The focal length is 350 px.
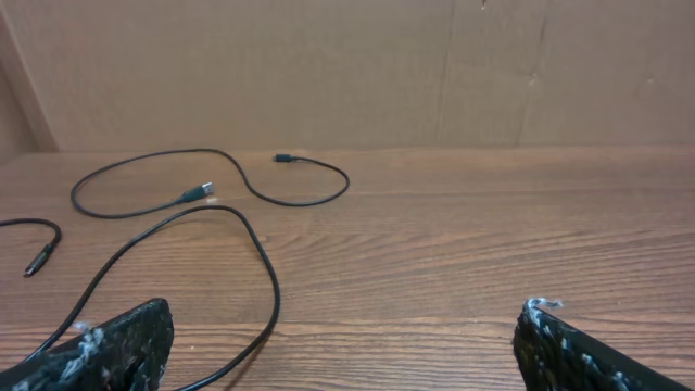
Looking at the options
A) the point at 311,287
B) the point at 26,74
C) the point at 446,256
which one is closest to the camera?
the point at 311,287

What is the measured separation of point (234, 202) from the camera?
0.467 metres

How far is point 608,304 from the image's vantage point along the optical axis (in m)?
0.311

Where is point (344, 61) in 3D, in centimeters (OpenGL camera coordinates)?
(-0.7, 21.2, -55.4)

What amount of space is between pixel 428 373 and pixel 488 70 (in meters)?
0.482

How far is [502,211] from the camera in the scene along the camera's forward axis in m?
0.445

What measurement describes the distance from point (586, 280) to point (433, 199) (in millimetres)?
193

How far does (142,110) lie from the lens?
1.920 ft

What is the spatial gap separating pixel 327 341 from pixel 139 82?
0.521 meters

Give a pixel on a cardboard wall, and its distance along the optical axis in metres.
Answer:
(348, 65), 0.558 metres

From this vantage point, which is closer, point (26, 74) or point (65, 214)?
point (65, 214)

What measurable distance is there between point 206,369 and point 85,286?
170mm

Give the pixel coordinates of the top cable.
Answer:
[316,201]

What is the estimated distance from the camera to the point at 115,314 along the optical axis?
306 millimetres

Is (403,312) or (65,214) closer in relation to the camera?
(403,312)

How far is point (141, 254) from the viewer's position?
375mm

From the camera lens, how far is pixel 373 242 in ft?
1.284

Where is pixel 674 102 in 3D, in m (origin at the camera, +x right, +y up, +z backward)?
(0.554, 0.159, -0.594)

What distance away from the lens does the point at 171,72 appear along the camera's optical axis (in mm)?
557
